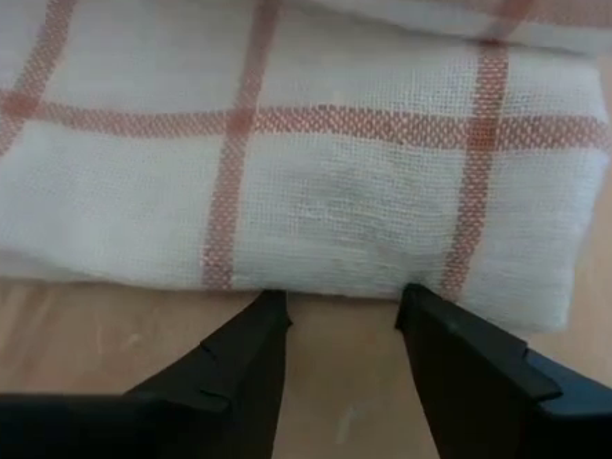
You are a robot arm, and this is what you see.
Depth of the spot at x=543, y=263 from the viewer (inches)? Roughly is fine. ~4in
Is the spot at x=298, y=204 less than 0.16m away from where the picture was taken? Yes
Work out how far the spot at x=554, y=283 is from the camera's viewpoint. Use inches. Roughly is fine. ~4in
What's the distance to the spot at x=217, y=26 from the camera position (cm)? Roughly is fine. ~11cm
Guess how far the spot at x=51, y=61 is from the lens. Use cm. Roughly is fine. ~12cm
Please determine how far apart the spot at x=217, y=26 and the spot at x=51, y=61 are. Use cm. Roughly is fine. ~5cm
